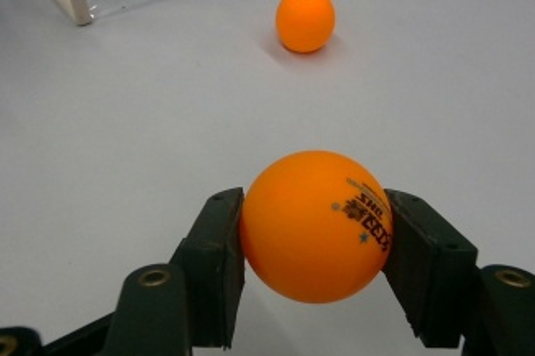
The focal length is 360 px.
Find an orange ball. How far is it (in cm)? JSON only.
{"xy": [309, 28], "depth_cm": 22.5}
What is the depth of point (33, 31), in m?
0.237
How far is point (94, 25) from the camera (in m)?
0.245
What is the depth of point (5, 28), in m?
0.236
